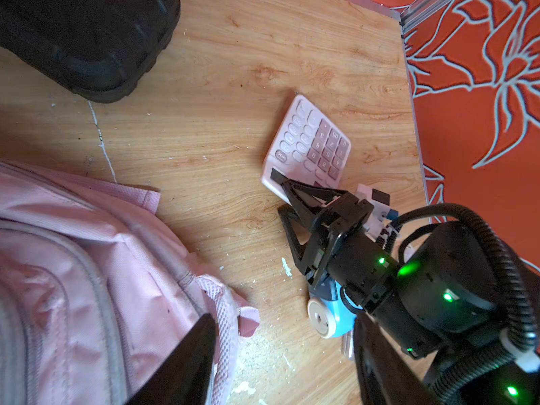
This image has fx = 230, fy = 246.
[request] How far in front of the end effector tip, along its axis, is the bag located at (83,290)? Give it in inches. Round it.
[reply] 2 in
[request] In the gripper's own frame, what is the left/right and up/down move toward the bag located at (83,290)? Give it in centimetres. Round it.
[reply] left by 14 cm / down by 4 cm
